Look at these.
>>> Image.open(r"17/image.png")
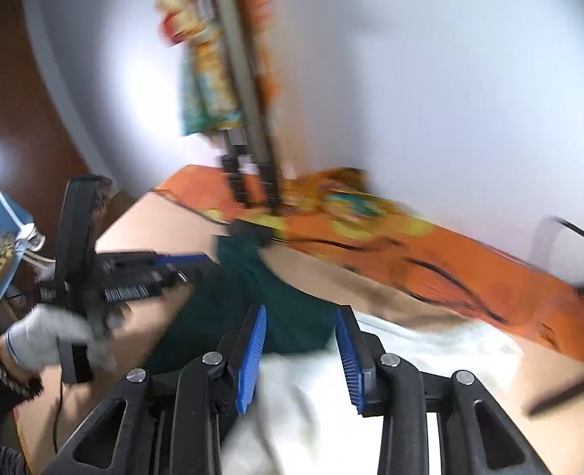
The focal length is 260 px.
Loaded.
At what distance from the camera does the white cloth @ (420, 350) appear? 14.3 cm
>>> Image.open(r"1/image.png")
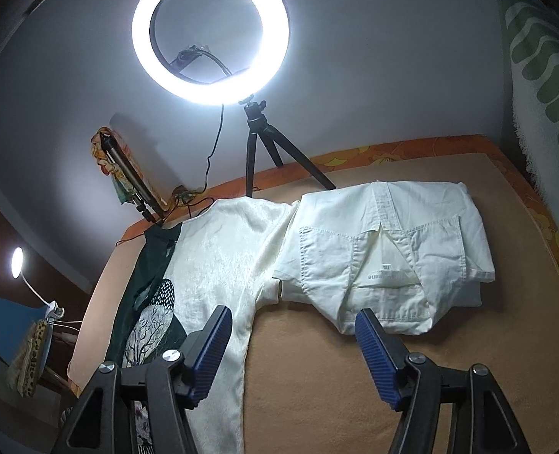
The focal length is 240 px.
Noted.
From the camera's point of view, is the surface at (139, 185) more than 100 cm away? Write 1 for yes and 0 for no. 0
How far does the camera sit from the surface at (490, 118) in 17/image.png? 14.2 cm
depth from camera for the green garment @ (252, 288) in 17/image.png 21.8 cm
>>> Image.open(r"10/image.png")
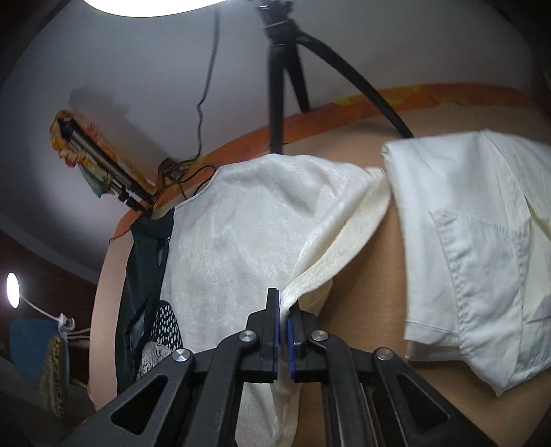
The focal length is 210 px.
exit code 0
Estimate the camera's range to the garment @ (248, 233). 22.1 cm
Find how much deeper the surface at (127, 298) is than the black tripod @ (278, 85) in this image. 13.0 cm
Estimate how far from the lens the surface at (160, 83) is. 22.2 cm
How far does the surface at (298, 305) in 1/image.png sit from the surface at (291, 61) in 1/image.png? 41.5 cm
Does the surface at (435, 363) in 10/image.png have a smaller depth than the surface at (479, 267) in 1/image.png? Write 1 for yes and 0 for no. 1
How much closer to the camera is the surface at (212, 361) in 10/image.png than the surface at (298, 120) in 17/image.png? 18.3 cm
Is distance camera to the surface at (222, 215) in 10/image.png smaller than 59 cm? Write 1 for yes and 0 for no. 1
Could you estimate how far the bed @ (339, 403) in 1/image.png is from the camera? 17.7 cm
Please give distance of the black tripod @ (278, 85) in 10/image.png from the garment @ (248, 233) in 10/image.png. 15.2 cm
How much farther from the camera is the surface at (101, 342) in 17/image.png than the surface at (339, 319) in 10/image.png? 2.6 cm
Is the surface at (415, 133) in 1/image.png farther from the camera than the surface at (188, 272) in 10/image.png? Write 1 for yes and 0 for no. 1
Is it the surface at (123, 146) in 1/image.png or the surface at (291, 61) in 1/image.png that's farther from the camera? the surface at (123, 146) in 1/image.png
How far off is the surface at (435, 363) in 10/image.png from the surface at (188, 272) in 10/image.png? 26.7 cm
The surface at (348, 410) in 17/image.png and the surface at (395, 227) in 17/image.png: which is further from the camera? the surface at (395, 227) in 17/image.png
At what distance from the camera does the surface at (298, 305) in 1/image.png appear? 27.4 cm
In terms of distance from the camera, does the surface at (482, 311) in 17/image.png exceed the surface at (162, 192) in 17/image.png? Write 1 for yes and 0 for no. 0
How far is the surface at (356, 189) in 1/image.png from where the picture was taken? 32.5 cm
